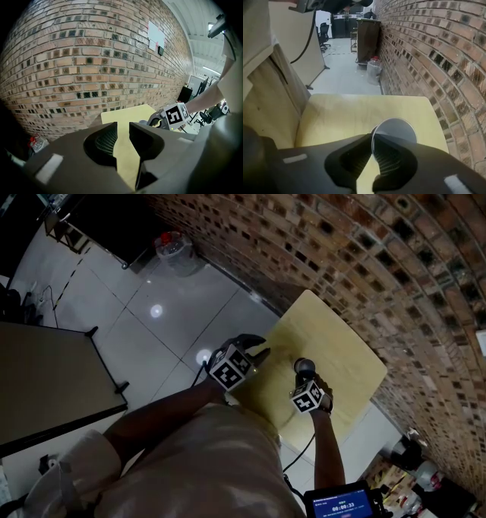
Q1. I'm trying to figure out if the spot at pixel (317, 62) or the spot at pixel (316, 46) is closer to the camera. Which?
A: the spot at pixel (316, 46) B: the spot at pixel (317, 62)
A1. A

Q2. Okay, the cup located at (399, 130) versus the spot at pixel (365, 110): which one's closer to the camera?
A: the spot at pixel (365, 110) B: the cup located at (399, 130)
A2. B

Q3. Where along the depth axis is the spot at pixel (317, 51), counting from the camera?
A: 2.293 meters B: 1.308 meters C: 4.019 meters
A3. B

Q4. Compare the depth of the spot at pixel (357, 80) and the spot at pixel (399, 130); which is closer to the camera?
A: the spot at pixel (357, 80) B: the spot at pixel (399, 130)
A4. B

Q5. The spot at pixel (421, 58) — depth?
A: 0.355 meters B: 0.195 meters C: 0.107 meters D: 0.059 meters
A5. A

Q6. Could you work out the distance between the cup located at (399, 130) and the spot at pixel (317, 62)?
A: 0.886 meters B: 0.410 meters C: 1.916 meters
A6. C

